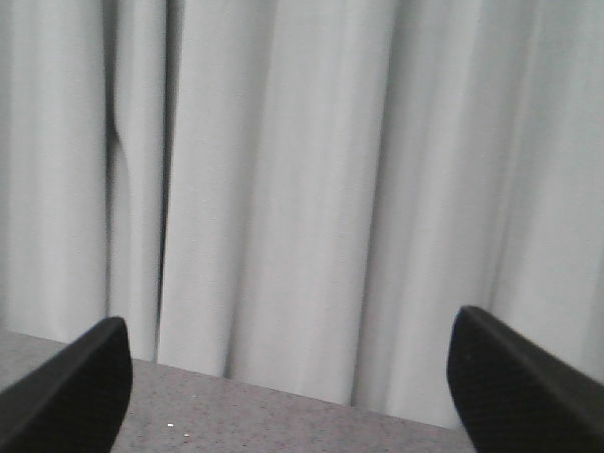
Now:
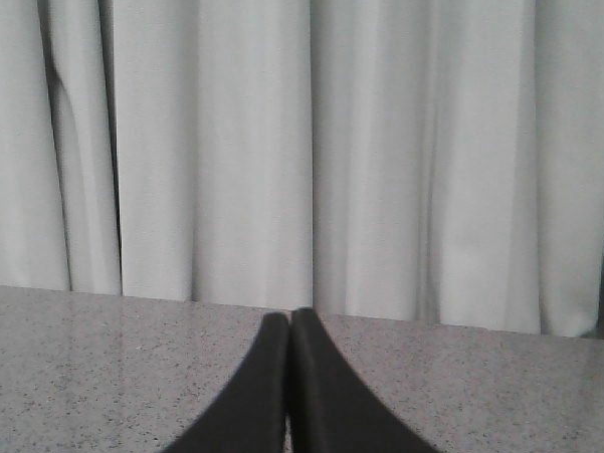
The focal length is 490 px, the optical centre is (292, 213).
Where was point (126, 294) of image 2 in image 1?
[159, 362]
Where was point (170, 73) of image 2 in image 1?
[230, 146]
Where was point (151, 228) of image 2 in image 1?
[193, 300]
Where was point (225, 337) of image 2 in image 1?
[259, 439]
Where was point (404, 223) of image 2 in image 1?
hidden
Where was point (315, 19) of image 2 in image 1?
[388, 103]
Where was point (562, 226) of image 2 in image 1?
out of view
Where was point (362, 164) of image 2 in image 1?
[424, 262]
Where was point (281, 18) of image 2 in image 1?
[353, 104]
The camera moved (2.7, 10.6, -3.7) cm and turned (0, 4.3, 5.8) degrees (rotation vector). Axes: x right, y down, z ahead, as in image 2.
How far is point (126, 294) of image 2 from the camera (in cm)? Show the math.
Match in image 1: (159, 362)
Lens distortion: small
Corrected for the turn = (159, 362) rotated by (0, -4.3, -5.8) degrees = (135, 380)
Disparity in y = 380 − 294 = 86 px
Pixels from centre = 380 − 213 = 167 px
Depth = (focal length × move down − pixels from centre × move ahead) / disparity = (490 × 10.6 − 167 × (-3.7)) / 86 = (5194 − (-617.9)) / 86 = 5811.9 / 86 = 67.6 cm
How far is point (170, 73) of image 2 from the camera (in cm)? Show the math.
Match in image 1: (230, 146)
Lens distortion: small
Corrected for the turn = (230, 146) rotated by (0, -4.3, -5.8) degrees = (186, 154)
Disparity in y = 154 − 73 = 81 px
Pixels from centre = 154 − 213 = -59 px
Depth = (focal length × move down − pixels from centre × move ahead) / disparity = (490 × 10.6 − (-59) × (-3.7)) / 81 = (5194 − 218.3) / 81 = 4975.7 / 81 = 61.4 cm
